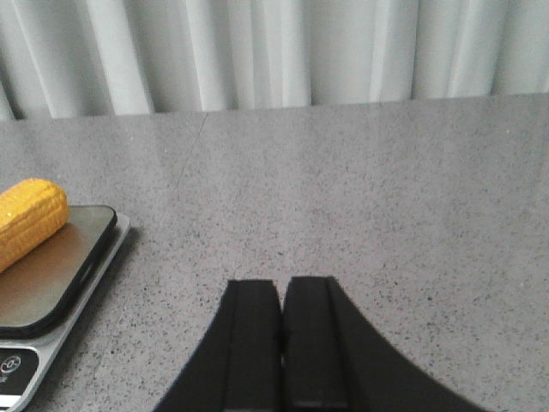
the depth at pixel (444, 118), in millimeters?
Its depth is about 599 mm.

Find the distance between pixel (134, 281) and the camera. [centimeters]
Estimated at 36.0 cm.

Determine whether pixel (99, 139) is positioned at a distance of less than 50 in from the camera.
Yes.

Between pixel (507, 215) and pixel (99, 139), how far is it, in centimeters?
Estimated: 52.3 cm.

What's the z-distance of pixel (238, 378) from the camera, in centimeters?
It's about 7.2 cm away.

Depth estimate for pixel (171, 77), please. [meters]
Pixel (171, 77) sits about 0.692 m away.

